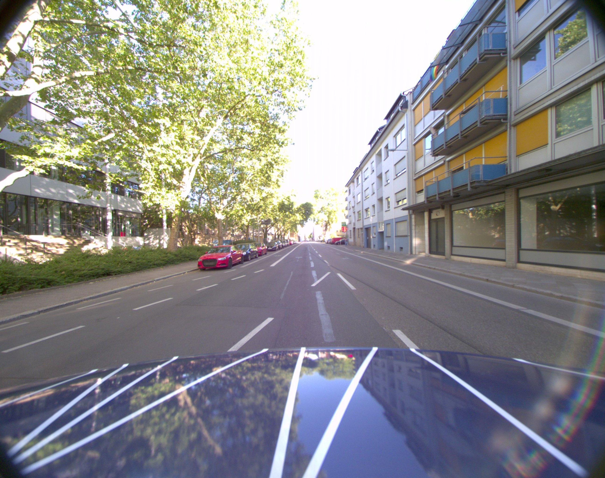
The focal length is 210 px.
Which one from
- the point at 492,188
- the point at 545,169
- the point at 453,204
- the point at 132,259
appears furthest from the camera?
the point at 453,204

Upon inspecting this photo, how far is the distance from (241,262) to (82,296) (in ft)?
27.8

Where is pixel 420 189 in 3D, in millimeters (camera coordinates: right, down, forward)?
(8912, -3945, 16258)

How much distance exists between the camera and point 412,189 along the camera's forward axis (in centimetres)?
1712

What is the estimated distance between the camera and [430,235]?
1494cm

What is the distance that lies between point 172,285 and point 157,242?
113ft

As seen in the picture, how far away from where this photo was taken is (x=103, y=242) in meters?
22.5

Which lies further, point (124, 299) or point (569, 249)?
point (569, 249)

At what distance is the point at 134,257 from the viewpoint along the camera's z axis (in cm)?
1167

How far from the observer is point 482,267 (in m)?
10.2

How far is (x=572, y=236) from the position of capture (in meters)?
12.7

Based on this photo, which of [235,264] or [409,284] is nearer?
[409,284]

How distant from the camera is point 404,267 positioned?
12.2 meters

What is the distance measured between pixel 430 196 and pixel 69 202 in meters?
29.5

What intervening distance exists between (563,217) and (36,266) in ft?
86.6

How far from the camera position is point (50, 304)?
6147mm

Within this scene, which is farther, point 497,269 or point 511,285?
point 497,269

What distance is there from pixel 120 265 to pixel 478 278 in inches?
632

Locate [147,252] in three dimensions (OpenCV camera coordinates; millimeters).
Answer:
(-9693, 666, 13146)

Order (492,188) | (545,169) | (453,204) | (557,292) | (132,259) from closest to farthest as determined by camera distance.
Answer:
(557,292)
(545,169)
(492,188)
(132,259)
(453,204)

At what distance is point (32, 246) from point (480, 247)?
26.6 metres

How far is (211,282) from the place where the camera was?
9162 millimetres

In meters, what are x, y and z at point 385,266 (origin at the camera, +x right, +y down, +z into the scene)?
(4.84, 1.49, 12.54)
